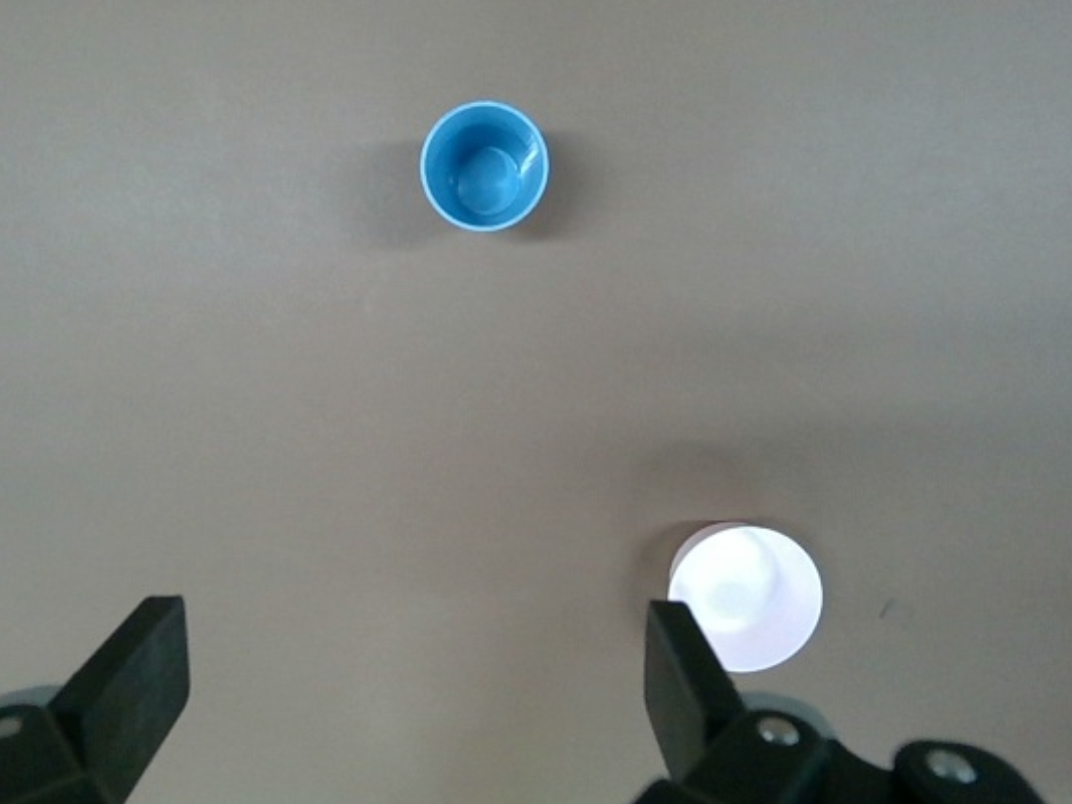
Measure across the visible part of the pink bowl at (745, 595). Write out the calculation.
Real size ≈ 12.3 cm
Opposite edges: (702, 530), (797, 650)
Size in the image = √((797 − 702)² + (650 − 530)²) = 153 px
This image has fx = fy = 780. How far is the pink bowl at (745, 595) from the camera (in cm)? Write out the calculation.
Distance from the camera = focal length × real size ÷ size in the image = 780 × 12.3 ÷ 153 = 62.7 cm
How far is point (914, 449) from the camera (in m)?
0.62
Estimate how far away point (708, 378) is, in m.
0.62
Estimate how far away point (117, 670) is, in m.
0.12
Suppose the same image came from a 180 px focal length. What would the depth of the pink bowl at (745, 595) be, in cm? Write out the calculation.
Distance from the camera = focal length × real size ÷ size in the image = 180 × 12.3 ÷ 153 = 14.5 cm
